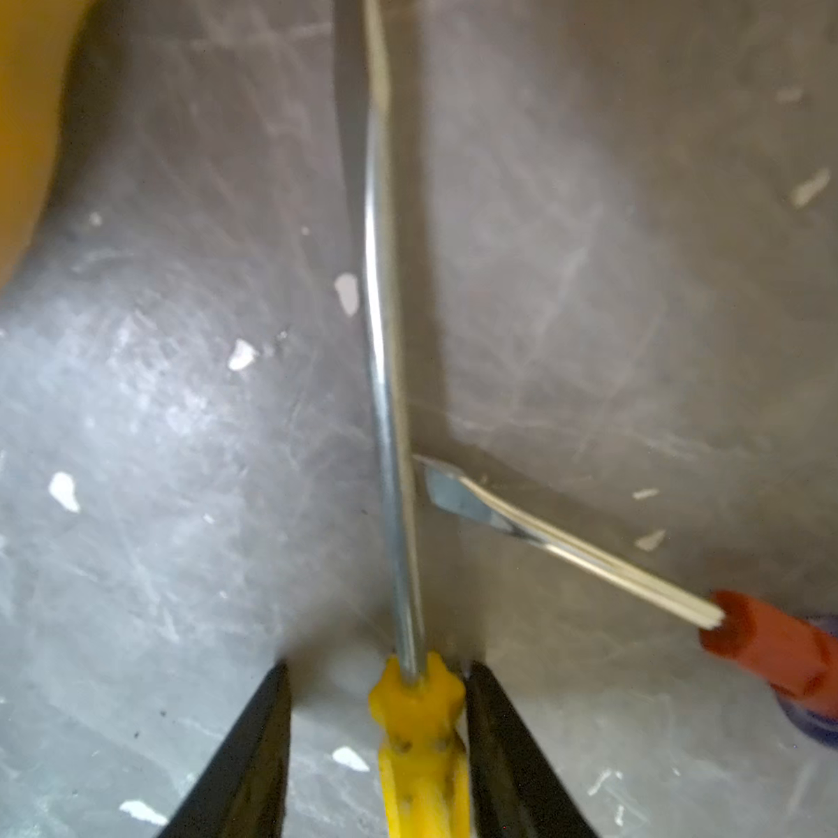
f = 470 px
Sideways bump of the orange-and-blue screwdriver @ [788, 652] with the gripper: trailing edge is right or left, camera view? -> left
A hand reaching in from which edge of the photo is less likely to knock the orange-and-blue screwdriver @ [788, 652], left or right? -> left
